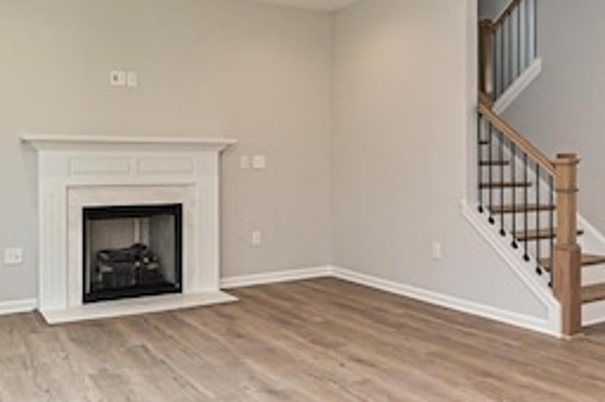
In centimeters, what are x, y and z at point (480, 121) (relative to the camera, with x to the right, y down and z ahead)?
(152, -68, 535)

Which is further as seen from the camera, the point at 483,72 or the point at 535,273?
the point at 483,72

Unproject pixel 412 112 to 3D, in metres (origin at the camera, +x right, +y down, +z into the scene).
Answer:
(0.98, -0.79, 5.58)

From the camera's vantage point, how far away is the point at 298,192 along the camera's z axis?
6509 mm

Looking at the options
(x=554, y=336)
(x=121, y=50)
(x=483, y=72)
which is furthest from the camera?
(x=483, y=72)

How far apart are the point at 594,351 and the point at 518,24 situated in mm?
3739

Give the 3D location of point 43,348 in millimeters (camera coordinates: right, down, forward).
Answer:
(-1639, 928, 4136)

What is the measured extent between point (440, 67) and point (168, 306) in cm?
299

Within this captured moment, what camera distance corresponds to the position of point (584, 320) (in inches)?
181

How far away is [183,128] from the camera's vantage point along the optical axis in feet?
19.2

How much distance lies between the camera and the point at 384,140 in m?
5.94

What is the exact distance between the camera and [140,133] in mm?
5666

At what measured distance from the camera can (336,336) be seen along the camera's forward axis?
14.4 ft

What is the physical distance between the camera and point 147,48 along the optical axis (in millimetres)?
5643

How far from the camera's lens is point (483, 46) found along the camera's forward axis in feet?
21.7

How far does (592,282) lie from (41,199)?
4.39 metres

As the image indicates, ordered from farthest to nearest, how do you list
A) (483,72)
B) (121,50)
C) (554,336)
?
(483,72) > (121,50) > (554,336)

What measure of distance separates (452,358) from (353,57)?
11.2ft

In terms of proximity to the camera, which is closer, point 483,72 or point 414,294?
point 414,294

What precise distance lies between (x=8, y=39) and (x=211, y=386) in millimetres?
3351

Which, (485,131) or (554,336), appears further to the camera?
(485,131)

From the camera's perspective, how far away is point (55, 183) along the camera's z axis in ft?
16.6

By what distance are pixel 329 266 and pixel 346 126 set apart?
1.47 metres
